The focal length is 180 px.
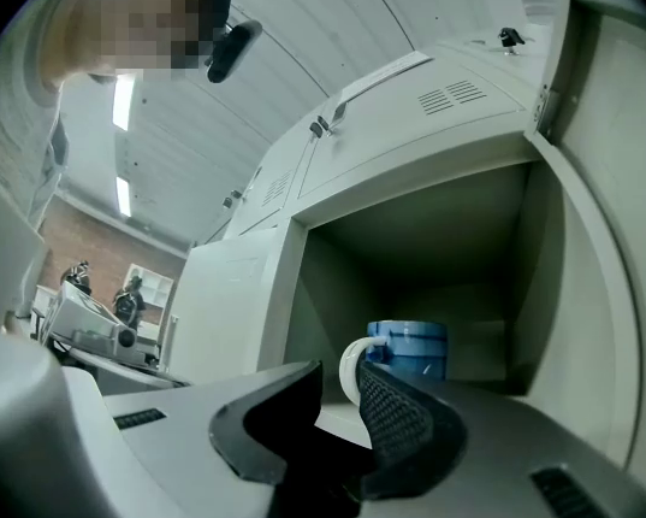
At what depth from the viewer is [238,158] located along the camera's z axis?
6.084ft

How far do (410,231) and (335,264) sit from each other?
5.40 inches

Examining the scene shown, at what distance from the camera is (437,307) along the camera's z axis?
0.40 m

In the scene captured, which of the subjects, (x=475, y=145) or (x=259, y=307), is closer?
(x=475, y=145)

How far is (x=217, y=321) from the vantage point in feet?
0.72

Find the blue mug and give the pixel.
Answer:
(418, 347)

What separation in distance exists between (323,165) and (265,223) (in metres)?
0.12

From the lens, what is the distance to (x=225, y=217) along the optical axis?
2825 mm

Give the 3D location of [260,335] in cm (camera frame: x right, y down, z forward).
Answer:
(-6.2, 7.5, 16.8)

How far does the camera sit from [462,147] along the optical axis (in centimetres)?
10.3

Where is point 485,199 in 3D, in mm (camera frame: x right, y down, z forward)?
(181, -70, 155)

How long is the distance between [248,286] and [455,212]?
0.884ft

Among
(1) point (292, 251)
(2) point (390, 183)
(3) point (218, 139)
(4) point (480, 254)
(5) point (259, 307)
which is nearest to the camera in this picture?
(2) point (390, 183)

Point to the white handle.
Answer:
(348, 372)

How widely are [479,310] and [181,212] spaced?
3.98m

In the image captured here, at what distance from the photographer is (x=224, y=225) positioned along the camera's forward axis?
2.90m

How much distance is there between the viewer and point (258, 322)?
0.588 ft

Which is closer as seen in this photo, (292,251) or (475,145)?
(475,145)

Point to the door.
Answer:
(604, 282)

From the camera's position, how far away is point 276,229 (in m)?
0.24
